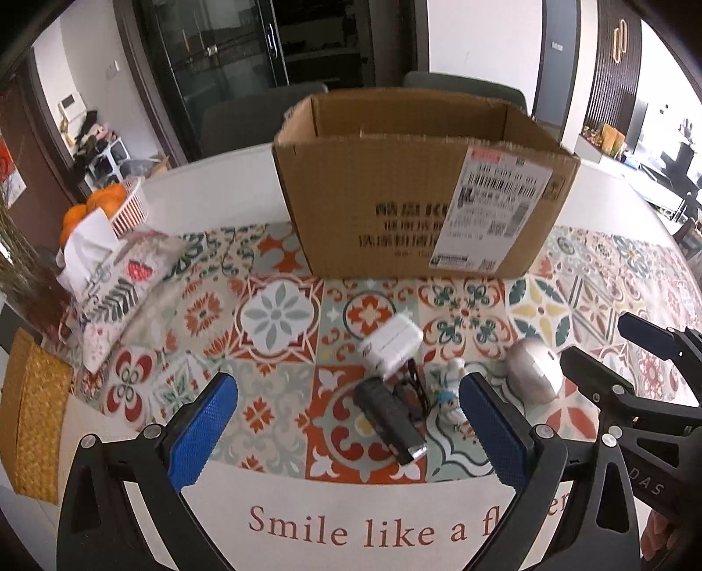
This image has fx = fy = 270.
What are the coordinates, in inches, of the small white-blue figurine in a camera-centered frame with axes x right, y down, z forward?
(2.9, 2.8, 7.1)

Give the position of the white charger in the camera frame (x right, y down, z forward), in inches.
(1.2, 1.3, 7.3)

